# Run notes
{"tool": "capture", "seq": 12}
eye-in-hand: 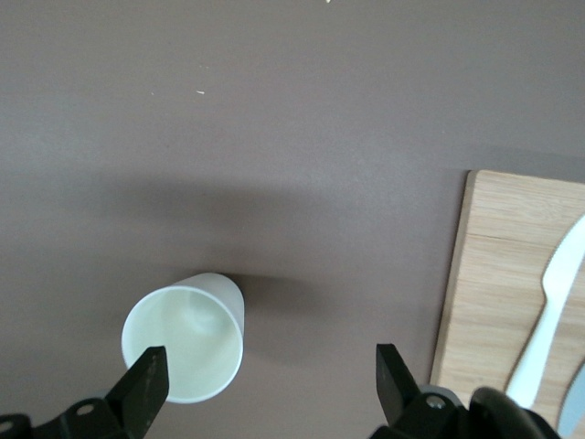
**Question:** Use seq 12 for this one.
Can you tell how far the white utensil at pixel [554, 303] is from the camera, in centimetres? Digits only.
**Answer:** 28.1

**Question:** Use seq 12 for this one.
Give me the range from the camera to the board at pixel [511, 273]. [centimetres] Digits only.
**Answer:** 28.2

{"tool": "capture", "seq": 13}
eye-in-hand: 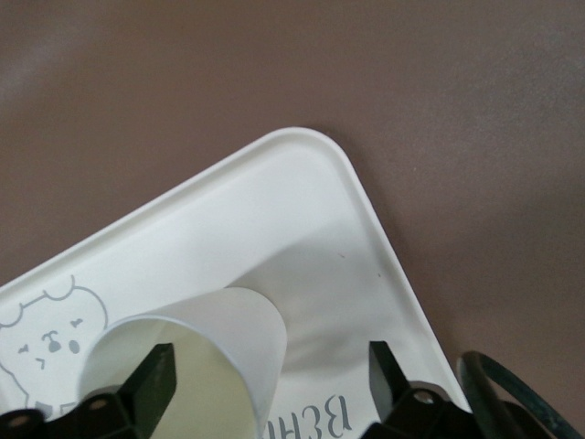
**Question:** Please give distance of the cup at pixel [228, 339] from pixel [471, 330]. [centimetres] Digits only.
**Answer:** 13.1

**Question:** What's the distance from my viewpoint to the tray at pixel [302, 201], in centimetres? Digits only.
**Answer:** 19.9

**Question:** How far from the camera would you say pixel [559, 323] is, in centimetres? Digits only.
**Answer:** 17.8

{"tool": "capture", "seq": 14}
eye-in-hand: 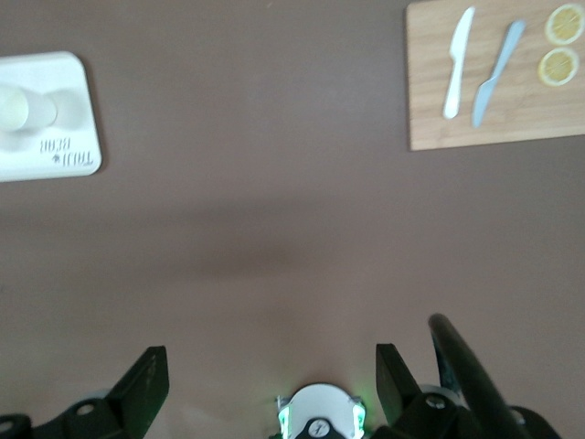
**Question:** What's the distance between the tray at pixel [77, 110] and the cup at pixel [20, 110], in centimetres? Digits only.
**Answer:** 8.8

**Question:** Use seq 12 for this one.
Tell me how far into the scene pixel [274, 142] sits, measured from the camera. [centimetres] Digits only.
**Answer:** 28.9

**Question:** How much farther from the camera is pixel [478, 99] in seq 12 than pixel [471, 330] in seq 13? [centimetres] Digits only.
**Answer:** 9.9

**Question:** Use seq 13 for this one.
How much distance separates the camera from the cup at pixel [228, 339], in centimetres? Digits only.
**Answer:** 13.7

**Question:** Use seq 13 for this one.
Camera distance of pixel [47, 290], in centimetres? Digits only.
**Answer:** 24.1

